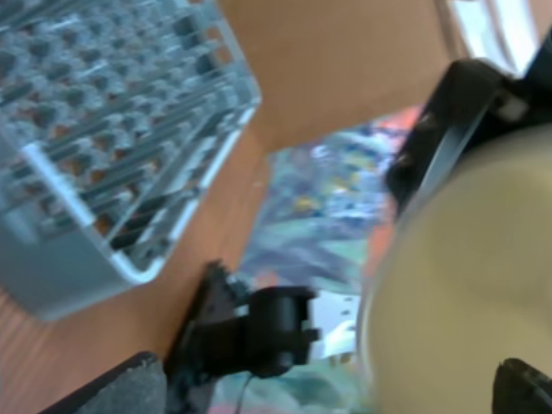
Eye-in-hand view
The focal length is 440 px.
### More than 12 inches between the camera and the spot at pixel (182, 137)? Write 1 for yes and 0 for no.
1

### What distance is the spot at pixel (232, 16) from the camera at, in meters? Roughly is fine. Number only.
0.84

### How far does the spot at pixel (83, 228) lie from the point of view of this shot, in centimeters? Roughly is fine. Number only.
34

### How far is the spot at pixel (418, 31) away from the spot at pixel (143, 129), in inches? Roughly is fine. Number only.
21

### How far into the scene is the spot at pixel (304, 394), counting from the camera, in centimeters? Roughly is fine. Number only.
136

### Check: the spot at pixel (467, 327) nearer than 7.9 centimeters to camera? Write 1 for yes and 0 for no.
0

